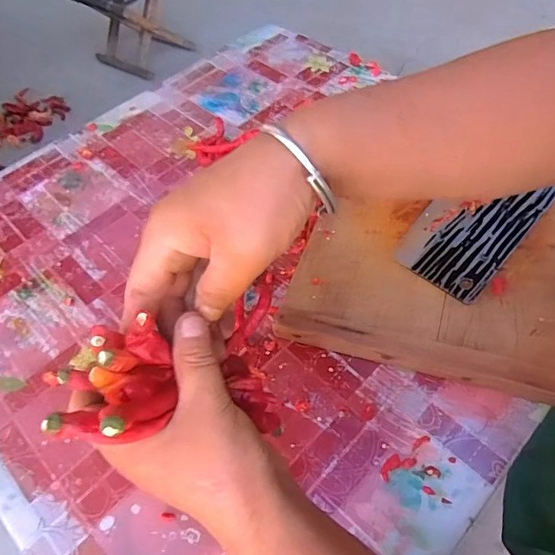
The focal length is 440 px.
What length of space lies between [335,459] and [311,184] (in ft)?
0.718

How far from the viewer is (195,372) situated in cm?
23.5

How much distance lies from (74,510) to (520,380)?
35.1 cm

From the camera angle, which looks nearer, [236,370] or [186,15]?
[236,370]

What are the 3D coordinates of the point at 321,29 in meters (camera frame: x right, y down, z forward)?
(0.188, -0.959, 1.771)

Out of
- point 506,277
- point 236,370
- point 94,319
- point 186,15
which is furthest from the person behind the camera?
point 186,15

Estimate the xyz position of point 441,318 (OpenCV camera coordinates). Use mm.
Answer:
(141, 35, 357)

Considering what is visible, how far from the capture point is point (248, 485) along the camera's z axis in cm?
21.2

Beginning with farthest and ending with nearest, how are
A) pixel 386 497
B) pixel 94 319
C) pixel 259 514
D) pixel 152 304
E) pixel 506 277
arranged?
pixel 94 319 → pixel 506 277 → pixel 386 497 → pixel 152 304 → pixel 259 514

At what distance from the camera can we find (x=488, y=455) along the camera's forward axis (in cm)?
31.1

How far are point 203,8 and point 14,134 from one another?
989 mm

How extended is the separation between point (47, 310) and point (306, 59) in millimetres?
483

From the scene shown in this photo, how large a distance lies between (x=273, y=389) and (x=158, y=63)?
1.415 meters

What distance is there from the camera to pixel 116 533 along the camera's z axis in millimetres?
333

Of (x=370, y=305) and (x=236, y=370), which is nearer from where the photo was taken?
(x=236, y=370)

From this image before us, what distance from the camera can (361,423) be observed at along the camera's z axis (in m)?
0.344

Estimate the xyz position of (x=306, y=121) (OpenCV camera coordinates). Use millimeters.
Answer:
(17, -77, 224)

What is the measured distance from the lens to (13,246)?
0.523 m

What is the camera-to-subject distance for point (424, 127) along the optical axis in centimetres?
23.3

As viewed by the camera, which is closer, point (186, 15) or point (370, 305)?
point (370, 305)

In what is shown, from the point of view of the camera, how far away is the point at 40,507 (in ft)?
1.162

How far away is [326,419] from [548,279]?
233 mm

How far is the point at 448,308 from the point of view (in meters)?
0.362
